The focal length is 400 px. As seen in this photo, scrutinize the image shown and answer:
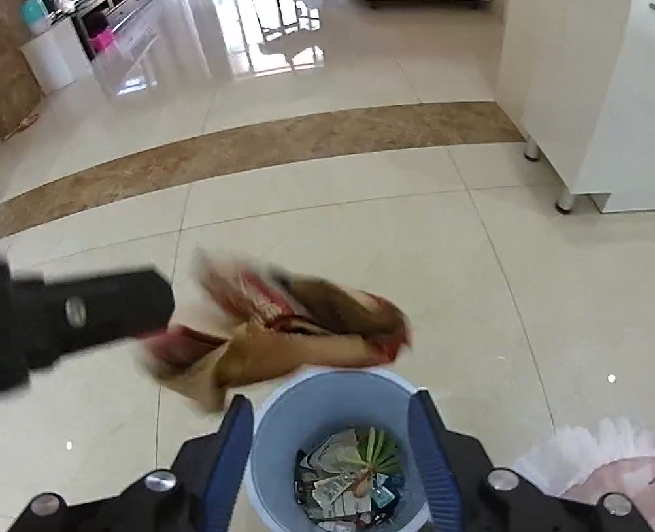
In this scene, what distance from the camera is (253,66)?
1667 millimetres

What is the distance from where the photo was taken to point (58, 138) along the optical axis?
161.4 centimetres

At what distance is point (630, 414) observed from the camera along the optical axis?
615 millimetres

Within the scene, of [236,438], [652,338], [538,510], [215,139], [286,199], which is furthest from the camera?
[215,139]

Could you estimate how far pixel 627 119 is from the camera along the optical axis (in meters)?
0.692

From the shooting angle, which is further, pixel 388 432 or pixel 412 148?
pixel 412 148

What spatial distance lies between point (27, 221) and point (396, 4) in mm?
2331

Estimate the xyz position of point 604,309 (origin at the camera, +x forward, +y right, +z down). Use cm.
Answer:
(77.0, 64.3, 8.6)

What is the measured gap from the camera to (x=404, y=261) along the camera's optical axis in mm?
899

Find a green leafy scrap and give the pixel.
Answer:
(376, 451)

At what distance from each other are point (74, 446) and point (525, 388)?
0.959m

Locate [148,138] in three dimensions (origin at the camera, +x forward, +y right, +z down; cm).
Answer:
(139.6, -68.5, -50.6)

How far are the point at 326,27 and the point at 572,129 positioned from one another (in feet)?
5.180

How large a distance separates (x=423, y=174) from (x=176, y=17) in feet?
9.029

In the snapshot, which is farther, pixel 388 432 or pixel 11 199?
pixel 11 199

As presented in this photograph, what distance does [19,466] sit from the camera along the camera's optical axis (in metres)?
0.658

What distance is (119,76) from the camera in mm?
1964

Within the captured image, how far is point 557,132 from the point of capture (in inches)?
35.84
